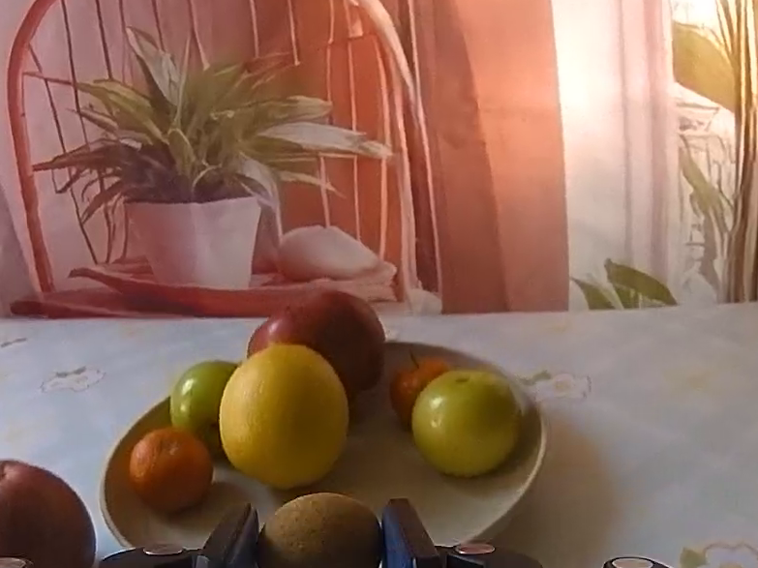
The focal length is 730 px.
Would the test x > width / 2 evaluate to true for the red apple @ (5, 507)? no
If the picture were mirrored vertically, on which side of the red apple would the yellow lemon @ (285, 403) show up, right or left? right
